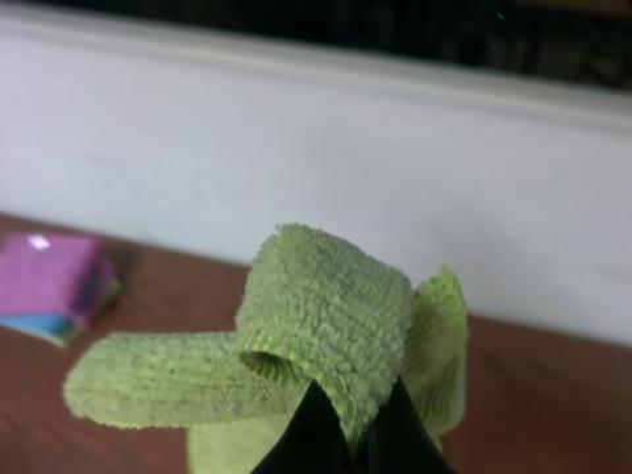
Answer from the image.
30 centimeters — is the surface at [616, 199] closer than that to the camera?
No
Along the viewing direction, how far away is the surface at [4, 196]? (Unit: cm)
93.1 centimeters
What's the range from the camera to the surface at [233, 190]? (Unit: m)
0.724 meters
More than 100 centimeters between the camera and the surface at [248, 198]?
No
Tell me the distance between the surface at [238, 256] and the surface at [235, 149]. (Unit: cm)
23.9 centimeters
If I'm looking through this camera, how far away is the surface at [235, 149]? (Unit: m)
0.667 meters
